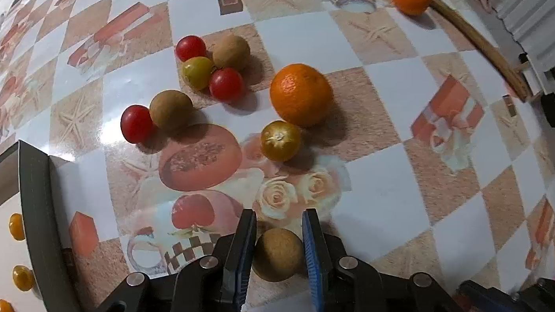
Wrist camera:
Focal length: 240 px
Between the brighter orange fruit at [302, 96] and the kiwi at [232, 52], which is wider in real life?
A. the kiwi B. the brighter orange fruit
B
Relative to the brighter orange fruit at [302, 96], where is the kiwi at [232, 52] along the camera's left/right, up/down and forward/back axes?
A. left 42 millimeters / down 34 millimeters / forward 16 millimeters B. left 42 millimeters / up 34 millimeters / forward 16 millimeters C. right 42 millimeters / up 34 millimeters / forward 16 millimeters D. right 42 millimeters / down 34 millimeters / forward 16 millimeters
B
